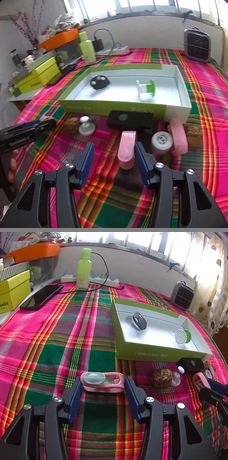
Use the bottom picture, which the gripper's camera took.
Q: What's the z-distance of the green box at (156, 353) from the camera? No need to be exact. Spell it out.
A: One hundred forty-nine millimetres.
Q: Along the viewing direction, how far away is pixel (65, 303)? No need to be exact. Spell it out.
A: Two hundred forty-one millimetres.
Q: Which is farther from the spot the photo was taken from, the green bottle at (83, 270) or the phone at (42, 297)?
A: The green bottle.
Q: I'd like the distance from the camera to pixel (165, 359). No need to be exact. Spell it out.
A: One hundred sixty-six millimetres.
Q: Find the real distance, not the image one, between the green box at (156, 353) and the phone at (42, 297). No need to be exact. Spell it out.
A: Three hundred nine millimetres.
